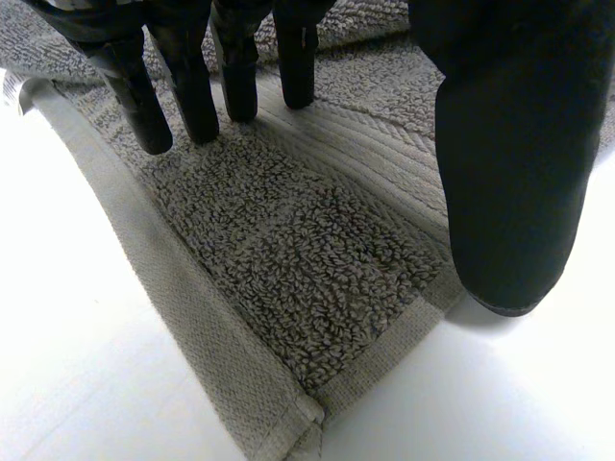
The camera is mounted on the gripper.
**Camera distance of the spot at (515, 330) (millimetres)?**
100 mm

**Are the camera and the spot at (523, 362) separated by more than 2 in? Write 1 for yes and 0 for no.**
1

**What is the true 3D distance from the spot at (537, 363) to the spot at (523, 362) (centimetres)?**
0.3 cm

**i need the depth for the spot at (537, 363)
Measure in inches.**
3.7 in

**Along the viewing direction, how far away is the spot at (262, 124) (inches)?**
6.7 in

